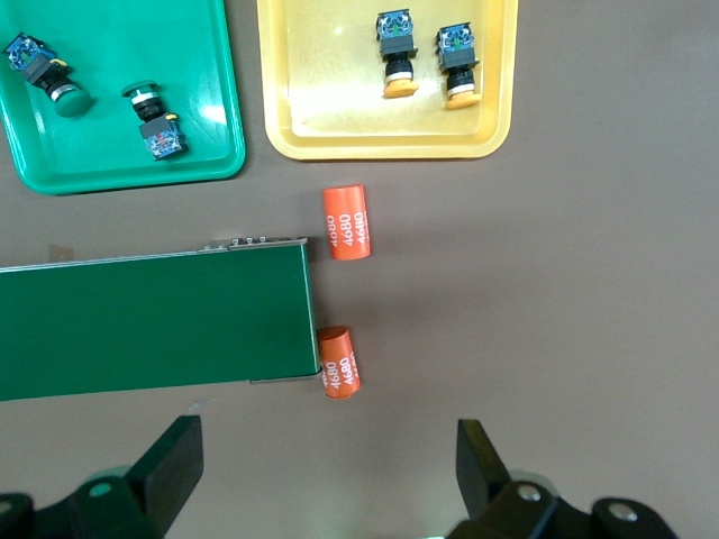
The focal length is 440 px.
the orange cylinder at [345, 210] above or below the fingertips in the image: Above.
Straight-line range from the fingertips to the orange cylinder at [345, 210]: 34 centimetres.
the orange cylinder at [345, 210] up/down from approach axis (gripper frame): Up by 9 centimetres.
